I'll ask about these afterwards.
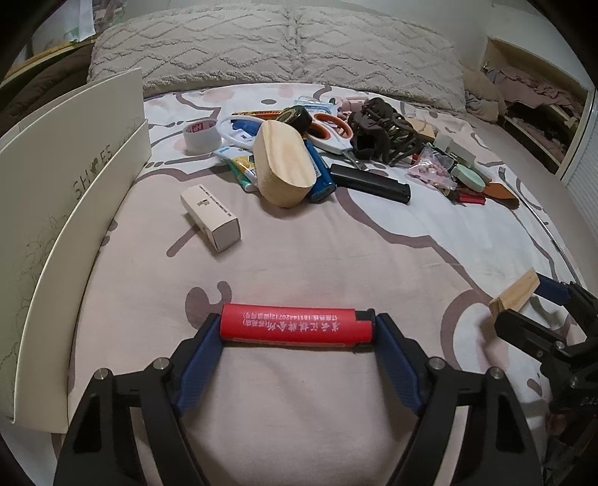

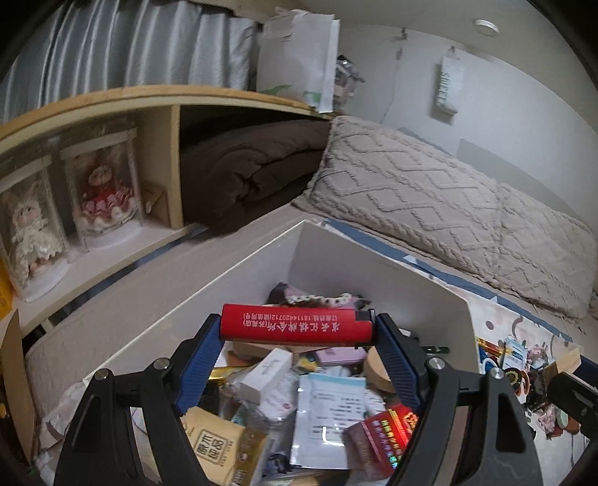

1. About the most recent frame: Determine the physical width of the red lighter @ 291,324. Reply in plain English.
The width across the red lighter @ 291,324 works out to 1.9 cm.
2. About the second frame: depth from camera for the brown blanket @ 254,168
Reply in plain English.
The camera sees the brown blanket @ 254,168 at a depth of 42.6 cm.
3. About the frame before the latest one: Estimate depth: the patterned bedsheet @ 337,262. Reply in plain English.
The patterned bedsheet @ 337,262 appears at a camera distance of 13.9 cm.
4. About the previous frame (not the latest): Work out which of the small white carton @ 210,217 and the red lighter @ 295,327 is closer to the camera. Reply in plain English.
Of the small white carton @ 210,217 and the red lighter @ 295,327, the lower depth value goes to the red lighter.
